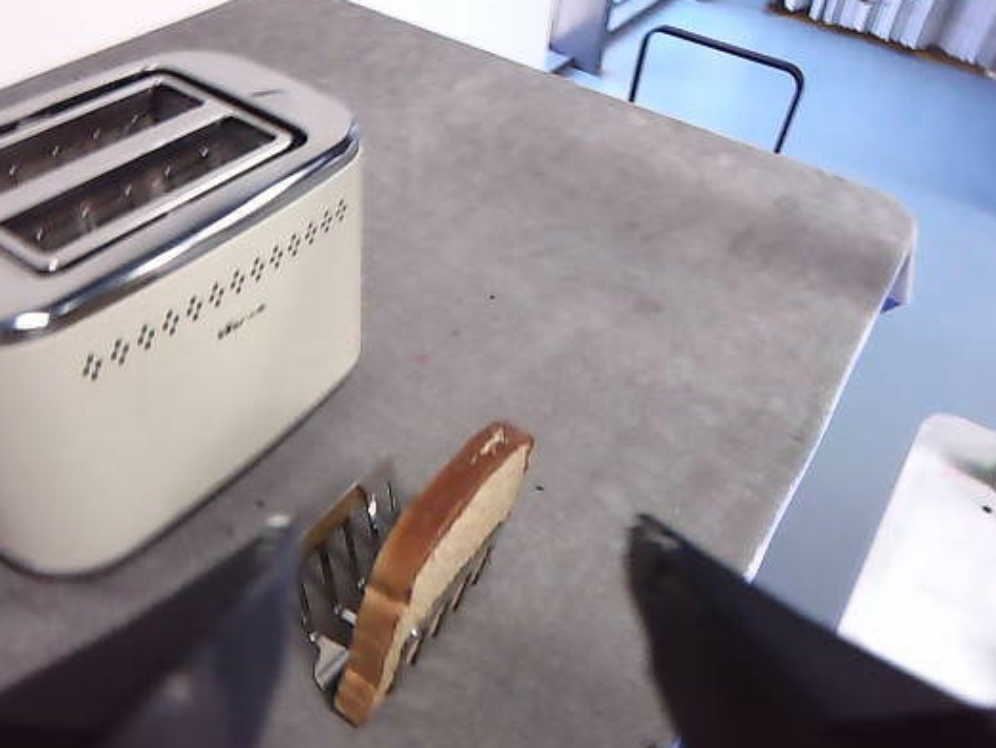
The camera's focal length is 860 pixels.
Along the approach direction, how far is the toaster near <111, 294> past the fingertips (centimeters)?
approximately 22.9 centimeters
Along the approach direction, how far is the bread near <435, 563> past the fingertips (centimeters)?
approximately 18.0 centimeters
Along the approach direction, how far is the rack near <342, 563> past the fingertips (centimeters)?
approximately 29.5 centimeters
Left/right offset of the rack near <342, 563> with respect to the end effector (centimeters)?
left by 6.8 centimeters
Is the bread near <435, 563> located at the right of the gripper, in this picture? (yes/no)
no
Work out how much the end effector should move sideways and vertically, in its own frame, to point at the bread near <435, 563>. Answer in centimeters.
left by 1.2 centimeters and down by 12.0 centimeters
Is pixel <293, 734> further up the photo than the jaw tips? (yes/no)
no
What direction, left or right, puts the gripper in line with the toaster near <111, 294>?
left
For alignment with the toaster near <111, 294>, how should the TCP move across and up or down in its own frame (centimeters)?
left by 14.5 centimeters and down by 2.4 centimeters
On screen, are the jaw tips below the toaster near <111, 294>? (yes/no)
yes
